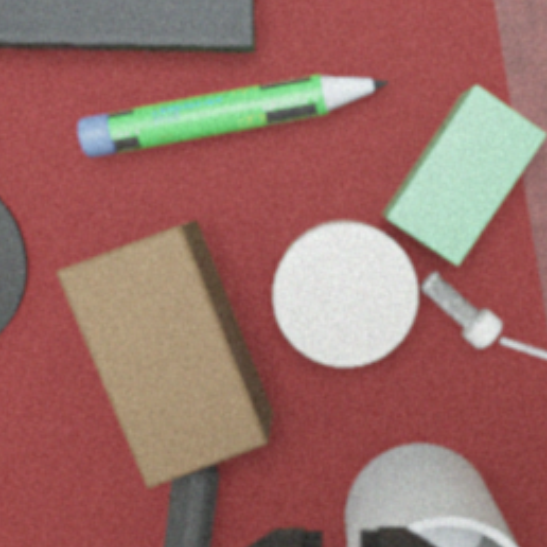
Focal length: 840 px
How far does the camera sit from the bolt @ (463,310)? (Unit: mm)

Depth: 355 mm.

How far does the camera sit from the marker @ (219,113)? (Unit: mm)

Depth: 347 mm.

How far does the camera sit from the screwdriver @ (189,528)? (Unit: mm)

Depth: 366 mm.

How far does the camera sit from the mug @ (422,501)? (Unit: mm)

Depth: 312 mm.

